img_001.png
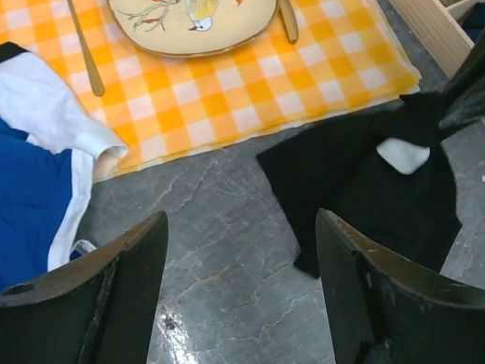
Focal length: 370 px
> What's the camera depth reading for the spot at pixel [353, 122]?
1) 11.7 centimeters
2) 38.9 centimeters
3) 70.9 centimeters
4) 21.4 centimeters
2
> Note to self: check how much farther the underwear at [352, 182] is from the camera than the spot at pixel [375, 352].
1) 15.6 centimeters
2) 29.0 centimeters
2
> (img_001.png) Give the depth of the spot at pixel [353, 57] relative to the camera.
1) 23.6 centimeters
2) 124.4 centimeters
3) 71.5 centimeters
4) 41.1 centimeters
4
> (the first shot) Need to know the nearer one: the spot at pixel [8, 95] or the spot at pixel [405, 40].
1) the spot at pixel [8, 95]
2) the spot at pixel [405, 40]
1
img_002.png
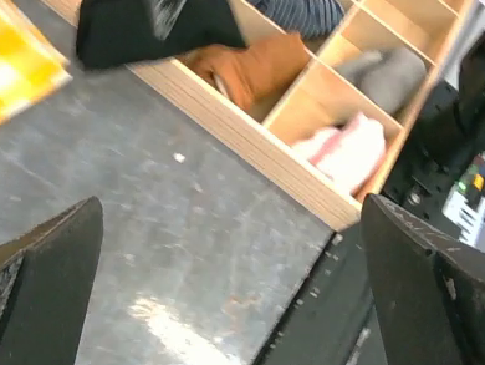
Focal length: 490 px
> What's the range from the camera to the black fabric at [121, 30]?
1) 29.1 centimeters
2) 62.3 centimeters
1
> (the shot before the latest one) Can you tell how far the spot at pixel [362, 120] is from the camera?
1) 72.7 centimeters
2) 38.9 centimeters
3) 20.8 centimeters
2
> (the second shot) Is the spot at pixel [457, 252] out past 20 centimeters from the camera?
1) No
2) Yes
1
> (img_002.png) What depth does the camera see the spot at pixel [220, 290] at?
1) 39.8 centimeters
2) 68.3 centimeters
1
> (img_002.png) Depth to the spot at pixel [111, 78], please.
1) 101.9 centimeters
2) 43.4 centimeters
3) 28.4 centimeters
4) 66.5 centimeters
2
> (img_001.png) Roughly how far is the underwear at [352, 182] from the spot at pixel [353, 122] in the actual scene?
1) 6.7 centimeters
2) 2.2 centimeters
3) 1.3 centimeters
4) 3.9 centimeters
1
